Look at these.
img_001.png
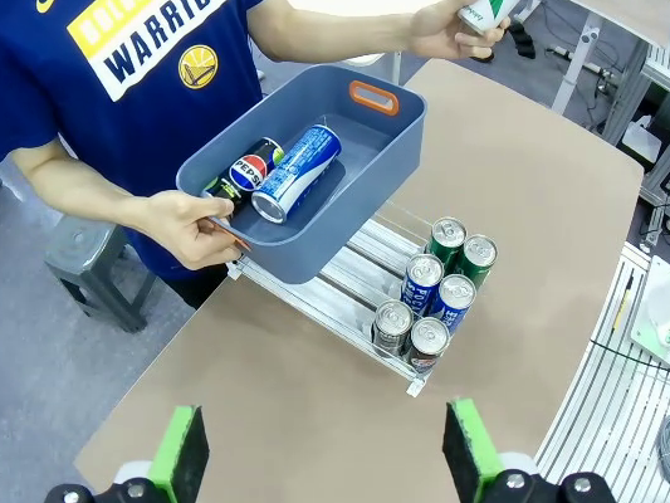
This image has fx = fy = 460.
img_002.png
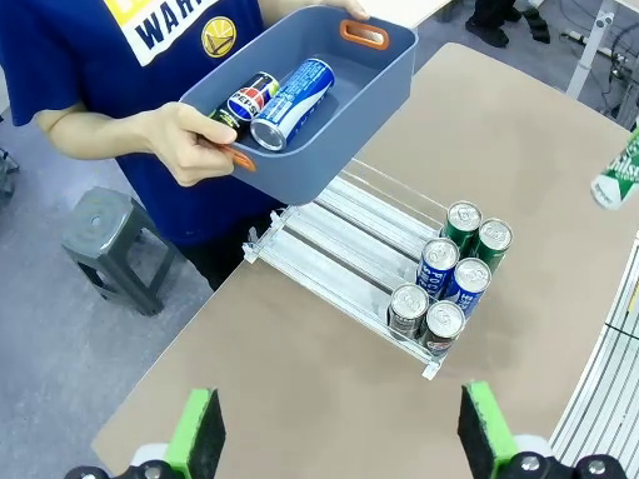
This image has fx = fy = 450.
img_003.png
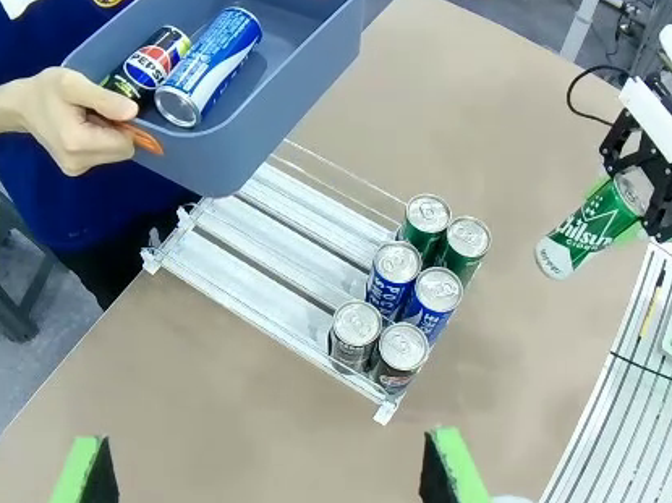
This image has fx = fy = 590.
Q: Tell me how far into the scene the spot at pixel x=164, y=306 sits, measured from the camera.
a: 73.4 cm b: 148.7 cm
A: a
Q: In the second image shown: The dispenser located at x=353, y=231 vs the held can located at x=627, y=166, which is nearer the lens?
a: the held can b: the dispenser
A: a
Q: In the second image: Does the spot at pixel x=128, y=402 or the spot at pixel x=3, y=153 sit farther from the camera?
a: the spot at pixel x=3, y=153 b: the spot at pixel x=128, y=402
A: a
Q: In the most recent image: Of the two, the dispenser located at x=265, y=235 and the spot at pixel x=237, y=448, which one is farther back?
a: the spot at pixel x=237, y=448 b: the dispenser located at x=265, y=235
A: b
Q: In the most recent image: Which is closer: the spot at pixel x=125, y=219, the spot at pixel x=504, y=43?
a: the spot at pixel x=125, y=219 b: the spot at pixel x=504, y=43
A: a
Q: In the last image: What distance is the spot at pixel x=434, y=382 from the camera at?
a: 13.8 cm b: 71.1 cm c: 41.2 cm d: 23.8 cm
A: b
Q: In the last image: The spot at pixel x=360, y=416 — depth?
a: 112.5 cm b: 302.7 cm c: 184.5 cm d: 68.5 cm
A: d
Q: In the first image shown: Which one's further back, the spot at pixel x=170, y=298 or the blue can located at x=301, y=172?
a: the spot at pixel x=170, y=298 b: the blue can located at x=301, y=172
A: a
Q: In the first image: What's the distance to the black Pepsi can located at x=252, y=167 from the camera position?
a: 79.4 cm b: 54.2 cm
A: b
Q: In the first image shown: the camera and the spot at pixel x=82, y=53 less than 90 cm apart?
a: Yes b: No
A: a
